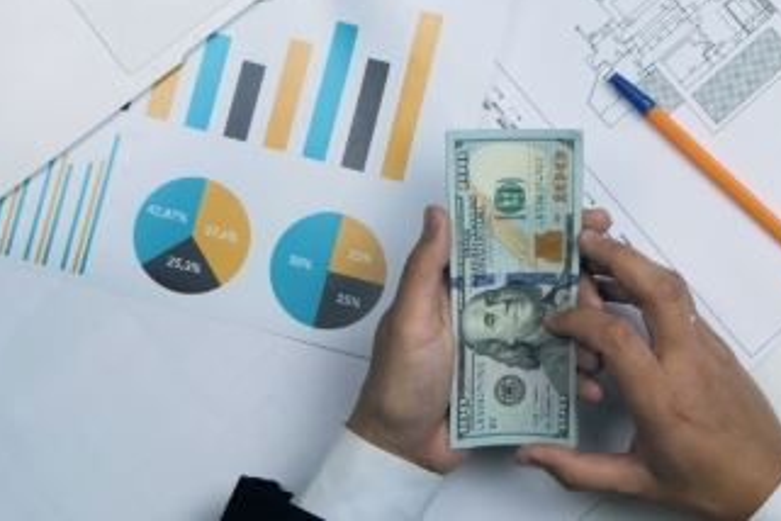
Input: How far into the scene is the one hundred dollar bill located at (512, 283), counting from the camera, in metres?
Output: 0.957m
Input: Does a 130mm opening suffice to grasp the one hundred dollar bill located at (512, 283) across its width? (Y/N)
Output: Y
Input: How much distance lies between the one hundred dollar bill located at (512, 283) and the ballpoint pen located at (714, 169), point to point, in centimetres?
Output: 12.0cm
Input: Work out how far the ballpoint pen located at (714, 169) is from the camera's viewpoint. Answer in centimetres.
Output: 98.8cm
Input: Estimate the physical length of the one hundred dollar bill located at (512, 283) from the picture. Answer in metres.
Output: 0.155m
